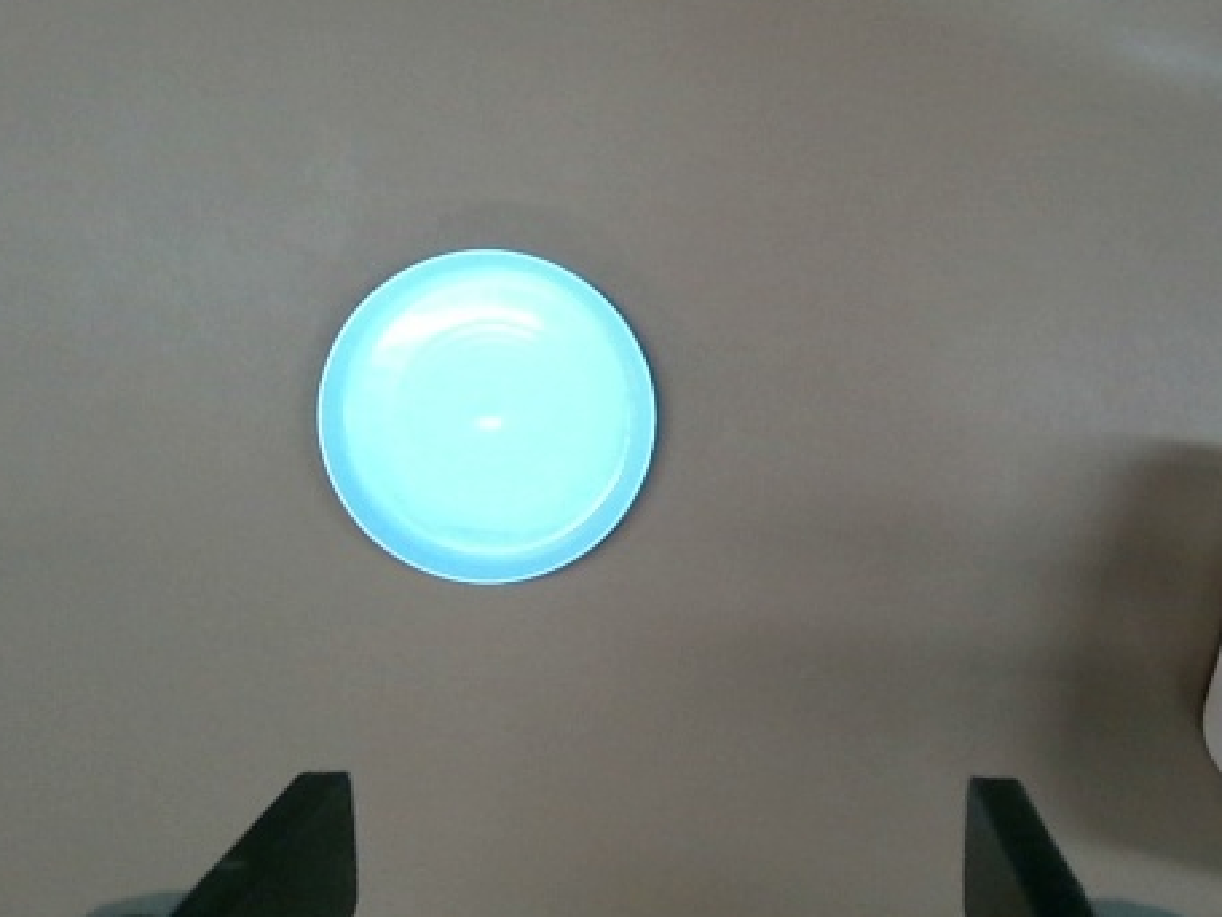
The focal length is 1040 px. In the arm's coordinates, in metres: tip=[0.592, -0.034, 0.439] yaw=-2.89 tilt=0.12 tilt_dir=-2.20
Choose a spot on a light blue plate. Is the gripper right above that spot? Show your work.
Light blue plate: at (486, 403)
Spot straight below the gripper: (639, 542)
Error right in the image ≈ -0.084 m
Error up in the image ≈ 0.083 m
Image right, in the arm's axes = (cos(yaw), sin(yaw)) = (cos(-2.89), sin(-2.89)) = (-0.969, -0.249)
Image up, in the arm's axes = (-sin(yaw), cos(yaw)) = (0.249, -0.969)
Move = error right · image right + error up · image up = -0.084 · (-0.969, -0.249) + 0.083 · (0.249, -0.969) = (0.102, -0.060) m
Target = tip + move = (0.592, -0.034) + (0.102, -0.060) = (0.694, -0.094) m
Length of the move = √(0.102² + (-0.060)²) = 0.118 m
Lined up (within 0.02 m)? 0.118 ≥ 0.02, so no
